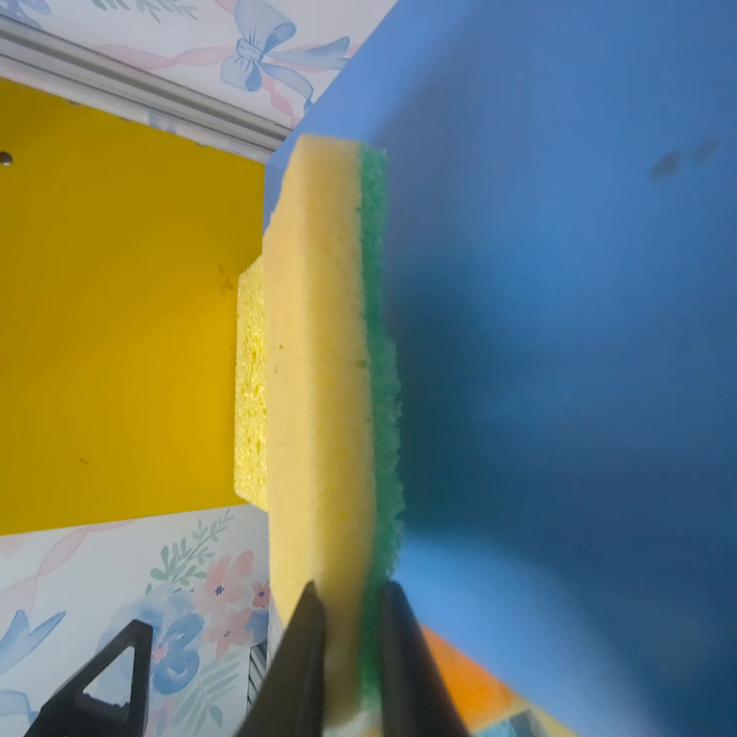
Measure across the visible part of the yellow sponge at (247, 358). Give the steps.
Real span: about 12.2 cm
Endpoints: (246, 270), (251, 503)
Span in pixels = sqrt((251 - 246)^2 + (503 - 270)^2) = 233 px
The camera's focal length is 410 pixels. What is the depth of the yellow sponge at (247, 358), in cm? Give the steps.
Depth = focal length * real span / span in pixels = 410 * 12.2 / 233 = 21.5 cm
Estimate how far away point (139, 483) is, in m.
0.222
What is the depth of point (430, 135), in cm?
13.2
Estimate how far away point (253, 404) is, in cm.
21.7
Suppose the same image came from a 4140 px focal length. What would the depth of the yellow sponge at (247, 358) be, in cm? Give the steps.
Depth = focal length * real span / span in pixels = 4140 * 12.2 / 233 = 216.8 cm
